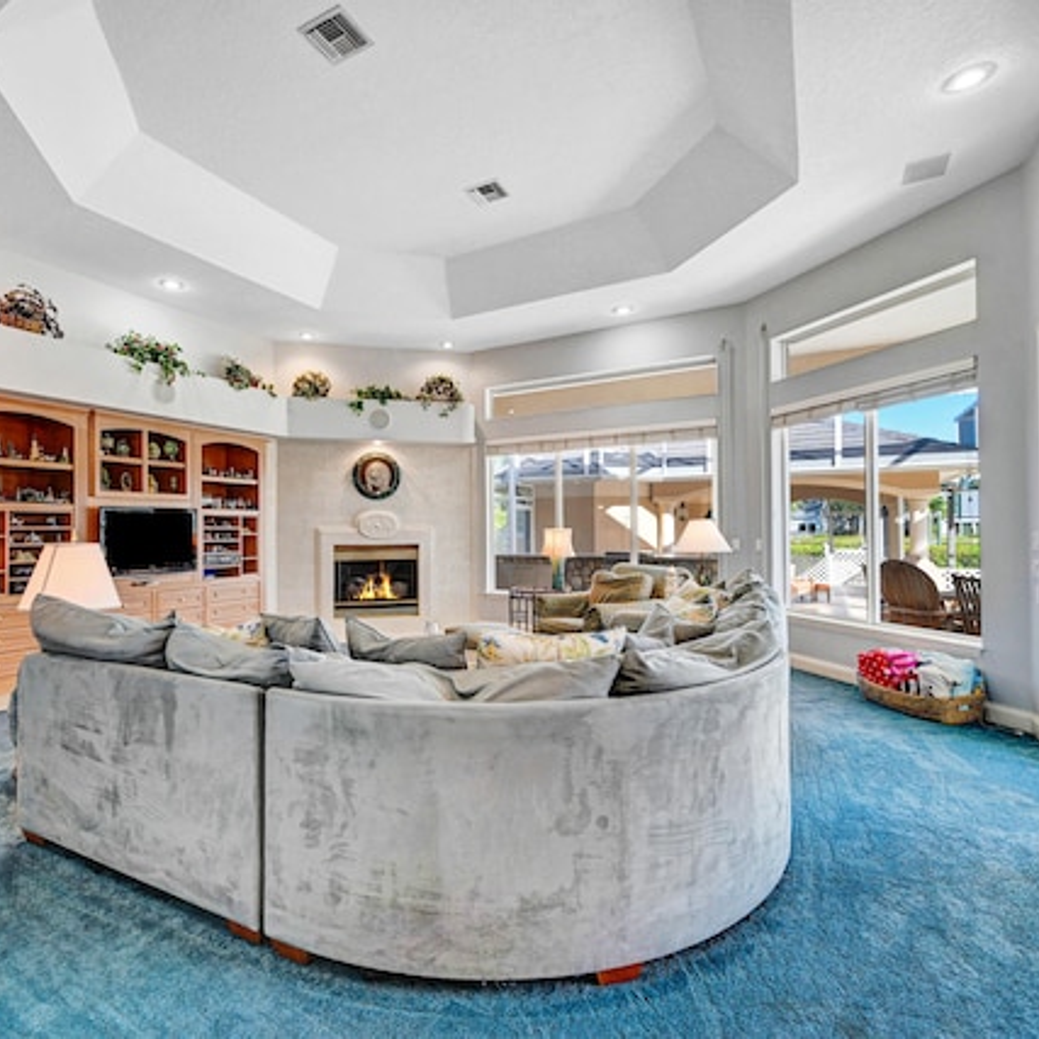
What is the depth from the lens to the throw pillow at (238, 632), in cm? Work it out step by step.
Opposite edges: (205, 630), (262, 619)
True span parallel to the image plane ≈ 23.3 cm
Span in pixels = √((262 − 205)² + (630 − 619)²) = 58 px
Focal length ≈ 660 px
Distance from the camera = focal length × true span / span in pixels = 660 × 23.3 / 58 = 265.1 cm
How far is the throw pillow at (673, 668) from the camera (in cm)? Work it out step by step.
Opposite edges: (617, 677), (732, 671)
True span parallel to the image plane ≈ 34.0 cm
Span in pixels = √((732 − 617)² + (677 − 671)²) = 115 px
Distance from the camera = focal length × true span / span in pixels = 660 × 34.0 / 115 = 195.1 cm
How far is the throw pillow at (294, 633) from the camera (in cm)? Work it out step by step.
Opposite edges: (262, 631), (333, 636)
True span parallel to the image plane ≈ 26.3 cm
Span in pixels = √((333 − 262)² + (636 − 631)²) = 71 px
Distance from the camera = focal length × true span / span in pixels = 660 × 26.3 / 71 = 244.5 cm
